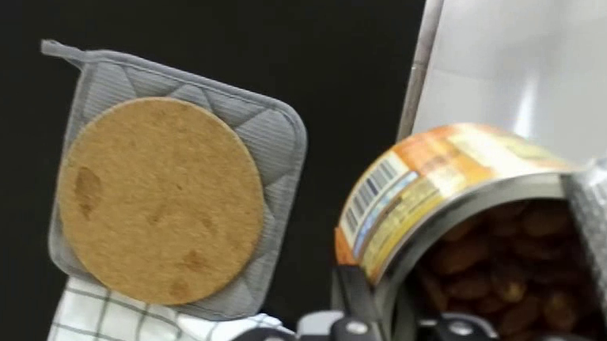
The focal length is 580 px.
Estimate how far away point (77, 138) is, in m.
0.508
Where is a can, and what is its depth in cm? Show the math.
Pixel: (464, 168)
Edge pixels: (339, 263), (526, 140)
Size in the image = sqrt((526 - 339)^2 + (263 - 140)^2) = 224 px
Real size: about 6.6 cm
Depth = focal length * real size / size in the image = 580 * 6.6 / 224 = 17.1 cm
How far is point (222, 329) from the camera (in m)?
0.531
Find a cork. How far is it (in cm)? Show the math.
Pixel: (162, 207)
Edge pixels: (65, 160), (257, 240)
Size in the image = sqrt((257 - 65)^2 + (240 - 160)^2) = 208 px
Real size: about 18.3 cm
Depth = focal length * real size / size in the image = 580 * 18.3 / 208 = 51.0 cm
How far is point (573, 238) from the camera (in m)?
0.178
